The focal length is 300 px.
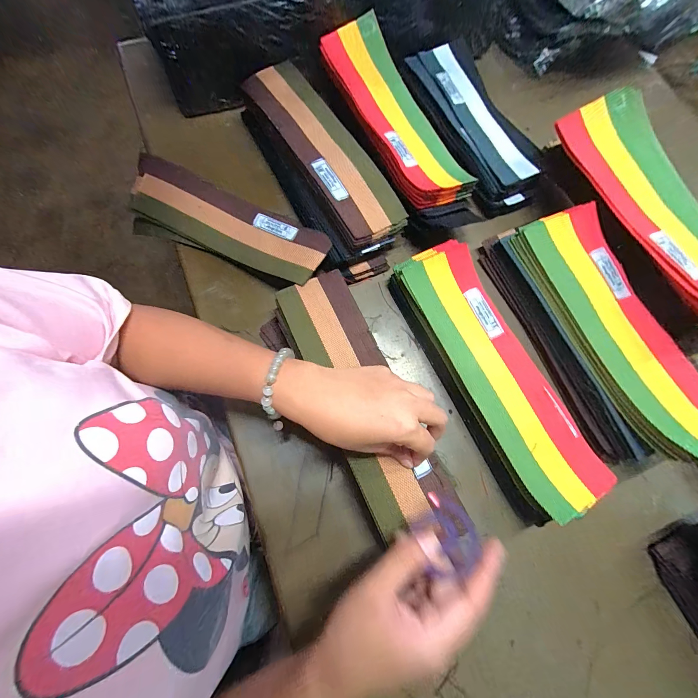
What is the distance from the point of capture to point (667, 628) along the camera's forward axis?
304 mm

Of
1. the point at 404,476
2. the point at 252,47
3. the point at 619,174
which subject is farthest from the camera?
the point at 252,47

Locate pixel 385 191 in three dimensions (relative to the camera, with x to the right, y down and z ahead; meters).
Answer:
(0.056, -0.243, 0.467)

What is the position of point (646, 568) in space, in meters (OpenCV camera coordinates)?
(0.315, 0.232, 0.321)

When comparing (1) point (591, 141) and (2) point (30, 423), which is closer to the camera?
(2) point (30, 423)

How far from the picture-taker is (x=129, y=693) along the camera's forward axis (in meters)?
0.158

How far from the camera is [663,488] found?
13.51 inches

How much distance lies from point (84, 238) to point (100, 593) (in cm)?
44.8

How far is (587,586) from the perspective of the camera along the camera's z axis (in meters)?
0.315

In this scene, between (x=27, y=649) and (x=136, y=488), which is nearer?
(x=27, y=649)

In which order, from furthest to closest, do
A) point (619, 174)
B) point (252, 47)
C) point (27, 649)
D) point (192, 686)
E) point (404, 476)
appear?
point (252, 47) → point (619, 174) → point (404, 476) → point (192, 686) → point (27, 649)

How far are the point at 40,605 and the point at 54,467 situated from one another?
0.203 ft

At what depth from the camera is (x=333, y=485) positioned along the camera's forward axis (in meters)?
0.326

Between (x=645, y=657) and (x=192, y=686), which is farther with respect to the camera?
(x=645, y=657)

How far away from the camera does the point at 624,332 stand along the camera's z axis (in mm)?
333

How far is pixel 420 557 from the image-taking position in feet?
0.716

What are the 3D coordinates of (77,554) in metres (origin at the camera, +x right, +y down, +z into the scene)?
(-0.145, 0.109, 0.162)

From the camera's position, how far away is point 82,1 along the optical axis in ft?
1.330

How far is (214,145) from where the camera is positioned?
491mm

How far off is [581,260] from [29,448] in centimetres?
49.8

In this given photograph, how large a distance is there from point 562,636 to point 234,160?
28.94 inches

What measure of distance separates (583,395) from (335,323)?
12.07 inches

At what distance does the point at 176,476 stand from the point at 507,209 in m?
0.496
